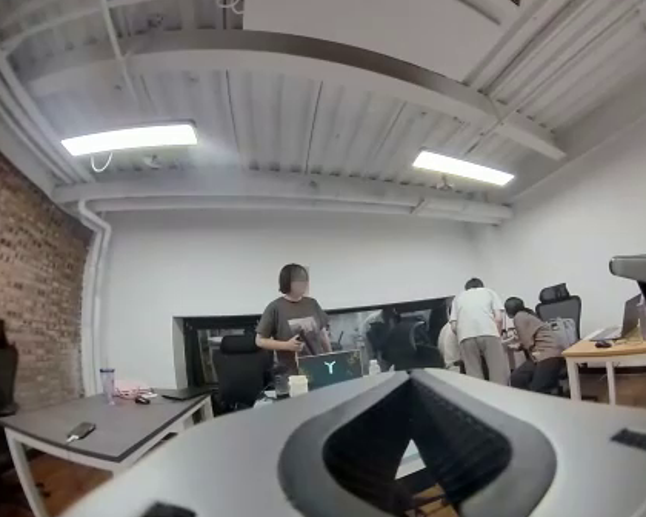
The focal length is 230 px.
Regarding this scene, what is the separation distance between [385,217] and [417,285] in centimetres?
100.0

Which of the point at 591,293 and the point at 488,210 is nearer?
the point at 591,293

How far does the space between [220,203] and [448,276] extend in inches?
114.38

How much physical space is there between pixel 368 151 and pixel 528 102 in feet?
5.540

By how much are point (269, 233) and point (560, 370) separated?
307.6cm

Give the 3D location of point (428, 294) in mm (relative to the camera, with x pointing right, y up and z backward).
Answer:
(1362, -484, -2796)

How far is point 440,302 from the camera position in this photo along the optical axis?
9.515 feet

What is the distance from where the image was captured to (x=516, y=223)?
8.012 feet

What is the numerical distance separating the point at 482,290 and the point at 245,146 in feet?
8.486

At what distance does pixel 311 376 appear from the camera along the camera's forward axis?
4.053ft

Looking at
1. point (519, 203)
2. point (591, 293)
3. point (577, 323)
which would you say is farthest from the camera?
point (519, 203)

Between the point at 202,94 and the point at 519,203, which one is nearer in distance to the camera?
the point at 202,94

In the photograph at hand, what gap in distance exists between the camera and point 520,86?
123.8cm

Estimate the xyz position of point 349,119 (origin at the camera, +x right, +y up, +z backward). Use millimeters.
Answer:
(188, 1251, -1914)

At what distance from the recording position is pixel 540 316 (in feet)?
5.058

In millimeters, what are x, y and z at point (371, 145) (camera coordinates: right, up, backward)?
(454, 1175, -2228)

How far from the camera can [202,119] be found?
1.838 metres

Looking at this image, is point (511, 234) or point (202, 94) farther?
point (511, 234)

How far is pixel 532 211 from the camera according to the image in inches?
85.77

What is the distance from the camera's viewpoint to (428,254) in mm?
2931

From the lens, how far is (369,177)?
2765mm

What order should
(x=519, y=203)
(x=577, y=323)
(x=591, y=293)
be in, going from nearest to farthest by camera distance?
(x=577, y=323) < (x=591, y=293) < (x=519, y=203)

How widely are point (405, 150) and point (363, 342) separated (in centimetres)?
228.9
